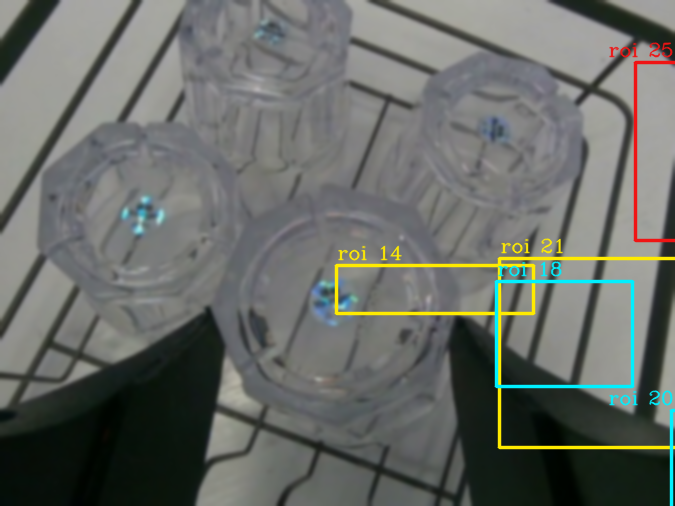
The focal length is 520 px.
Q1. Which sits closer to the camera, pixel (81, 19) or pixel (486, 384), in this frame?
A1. Pixel (486, 384), I think.

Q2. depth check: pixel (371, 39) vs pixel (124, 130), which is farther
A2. Pixel (371, 39) is more distant.

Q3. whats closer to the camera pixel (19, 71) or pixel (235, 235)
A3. Pixel (235, 235) is in front.

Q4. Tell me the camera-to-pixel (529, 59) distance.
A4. Estimated at 339 millimeters.

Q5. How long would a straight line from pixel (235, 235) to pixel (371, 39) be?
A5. Roughly 215 millimeters in a straight line.

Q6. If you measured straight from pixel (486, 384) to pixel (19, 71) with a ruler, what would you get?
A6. It comes to 325 millimeters.

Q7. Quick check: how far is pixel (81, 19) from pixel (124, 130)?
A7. About 193 millimeters apart.

